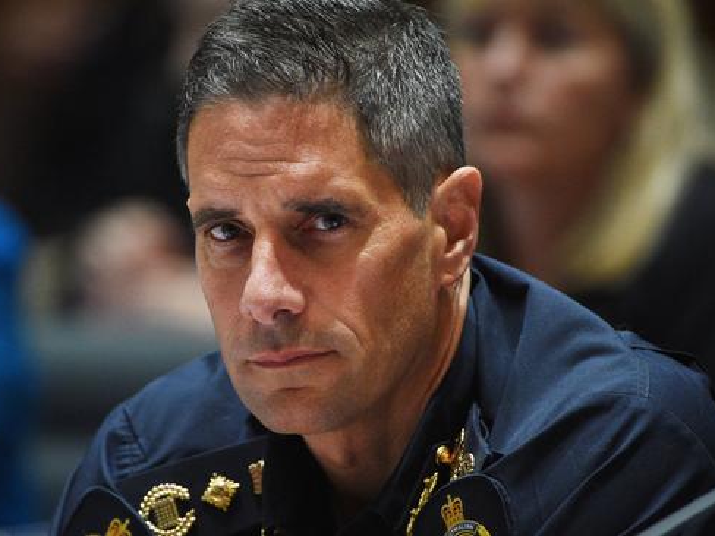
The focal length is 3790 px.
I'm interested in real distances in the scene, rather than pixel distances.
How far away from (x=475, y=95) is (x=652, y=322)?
1022 millimetres

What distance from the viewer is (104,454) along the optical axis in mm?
5194

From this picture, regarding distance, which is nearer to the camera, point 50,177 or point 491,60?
point 491,60

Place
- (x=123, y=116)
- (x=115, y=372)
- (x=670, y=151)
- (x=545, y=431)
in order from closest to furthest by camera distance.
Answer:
(x=545, y=431) < (x=670, y=151) < (x=115, y=372) < (x=123, y=116)

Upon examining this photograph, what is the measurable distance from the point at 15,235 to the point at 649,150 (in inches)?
55.5

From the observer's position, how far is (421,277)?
4688 mm

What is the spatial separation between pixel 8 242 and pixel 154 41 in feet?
14.1

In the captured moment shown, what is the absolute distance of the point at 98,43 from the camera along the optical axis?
12488 mm

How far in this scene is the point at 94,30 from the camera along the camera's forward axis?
12.6 metres

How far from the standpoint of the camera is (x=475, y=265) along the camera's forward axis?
17.0ft

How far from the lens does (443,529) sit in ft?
14.7

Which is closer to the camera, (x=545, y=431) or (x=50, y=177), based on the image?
(x=545, y=431)

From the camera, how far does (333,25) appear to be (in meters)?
4.61

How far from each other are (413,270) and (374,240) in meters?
0.10

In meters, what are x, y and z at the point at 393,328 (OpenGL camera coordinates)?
(0.04, -0.07, -4.66)

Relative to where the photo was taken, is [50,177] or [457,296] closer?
[457,296]

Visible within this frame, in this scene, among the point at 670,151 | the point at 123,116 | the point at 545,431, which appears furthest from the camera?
the point at 123,116

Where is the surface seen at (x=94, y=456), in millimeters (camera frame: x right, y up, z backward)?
(-364, -260, -5241)

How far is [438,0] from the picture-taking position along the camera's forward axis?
8.36m

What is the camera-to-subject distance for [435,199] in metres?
4.71

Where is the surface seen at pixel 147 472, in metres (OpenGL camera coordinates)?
(-0.28, -0.27, -5.06)

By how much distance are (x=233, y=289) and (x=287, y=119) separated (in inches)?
10.0

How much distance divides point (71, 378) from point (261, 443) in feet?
18.0
